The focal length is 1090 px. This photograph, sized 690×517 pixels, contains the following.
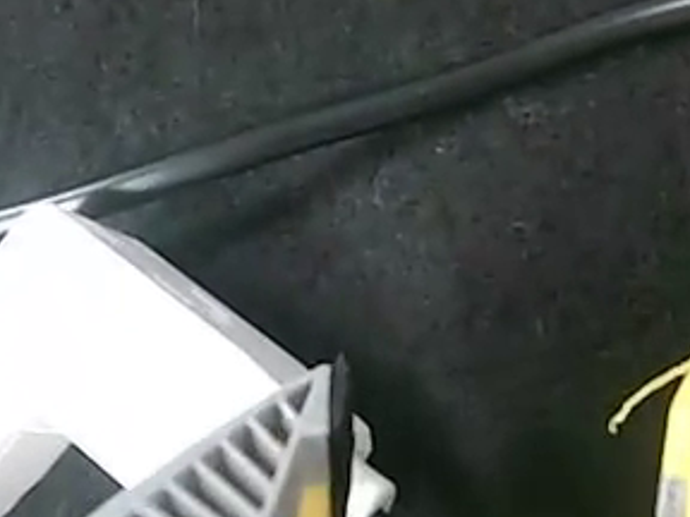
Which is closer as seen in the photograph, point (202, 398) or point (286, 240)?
point (202, 398)

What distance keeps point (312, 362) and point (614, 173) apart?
0.05 m

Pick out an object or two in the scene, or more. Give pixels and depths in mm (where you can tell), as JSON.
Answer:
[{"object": "loose plug", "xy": [75, 343], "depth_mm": 142}, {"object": "black cable", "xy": [446, 92]}]

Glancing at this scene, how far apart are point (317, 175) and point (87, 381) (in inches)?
1.70

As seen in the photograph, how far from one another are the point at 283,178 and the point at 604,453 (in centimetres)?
6.0

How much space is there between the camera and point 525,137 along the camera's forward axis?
147mm

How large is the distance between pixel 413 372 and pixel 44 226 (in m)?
0.05

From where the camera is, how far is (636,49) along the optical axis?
0.471 feet

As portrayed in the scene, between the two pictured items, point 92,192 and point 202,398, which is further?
point 92,192

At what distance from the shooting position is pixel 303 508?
108 mm

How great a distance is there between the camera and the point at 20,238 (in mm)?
146

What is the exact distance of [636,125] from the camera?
0.466 ft

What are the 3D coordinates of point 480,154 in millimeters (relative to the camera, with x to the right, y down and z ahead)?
(19, -14, 149)

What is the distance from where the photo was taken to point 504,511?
141 millimetres

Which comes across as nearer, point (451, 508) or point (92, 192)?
point (451, 508)

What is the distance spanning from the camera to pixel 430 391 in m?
0.15

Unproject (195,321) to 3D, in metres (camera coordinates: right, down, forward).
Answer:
(-0.019, 0.008, 0.138)

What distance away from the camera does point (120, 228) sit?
0.550ft
